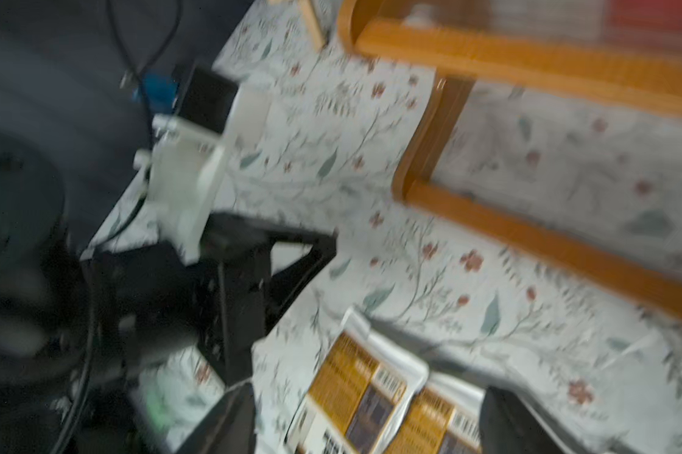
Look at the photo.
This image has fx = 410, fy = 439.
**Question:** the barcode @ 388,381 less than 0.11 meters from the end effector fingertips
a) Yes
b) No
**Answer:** b)

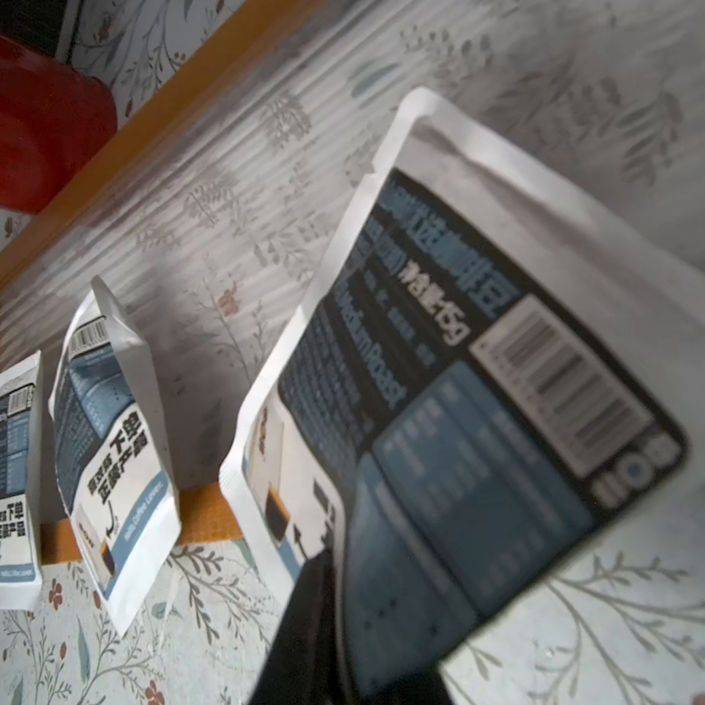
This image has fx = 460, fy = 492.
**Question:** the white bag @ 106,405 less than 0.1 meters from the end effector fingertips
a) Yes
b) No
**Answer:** b)

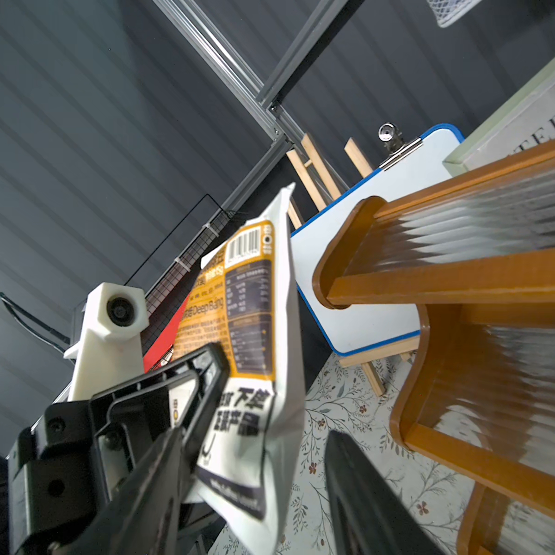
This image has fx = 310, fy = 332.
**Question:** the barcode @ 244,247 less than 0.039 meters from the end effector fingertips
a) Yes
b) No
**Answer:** b)

